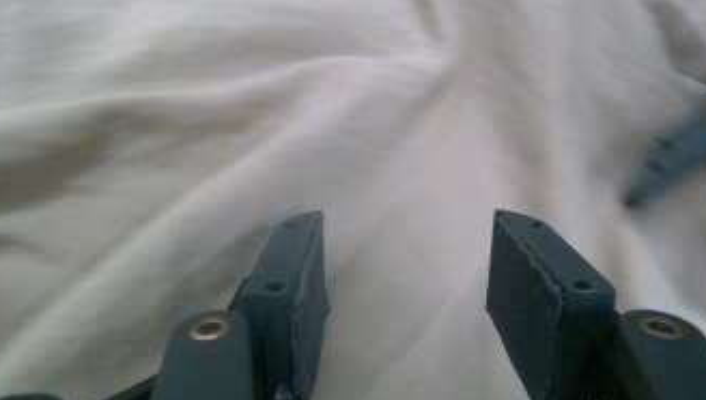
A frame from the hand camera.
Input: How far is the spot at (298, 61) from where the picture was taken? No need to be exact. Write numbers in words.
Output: Sixteen centimetres.
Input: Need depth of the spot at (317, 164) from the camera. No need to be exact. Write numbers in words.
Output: Thirteen centimetres.
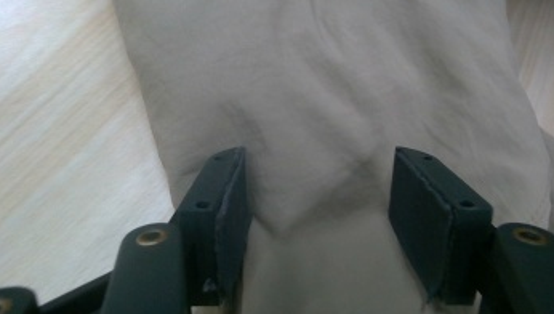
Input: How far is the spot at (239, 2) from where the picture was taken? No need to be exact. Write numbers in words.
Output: Thirteen centimetres.
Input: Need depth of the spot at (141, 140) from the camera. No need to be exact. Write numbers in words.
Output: Twelve centimetres.
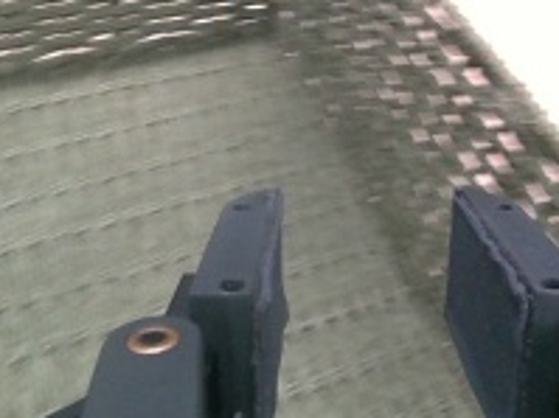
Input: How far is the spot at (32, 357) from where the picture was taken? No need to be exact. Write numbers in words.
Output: Twenty-four centimetres.
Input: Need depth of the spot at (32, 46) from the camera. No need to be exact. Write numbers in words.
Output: Thirty-three centimetres.
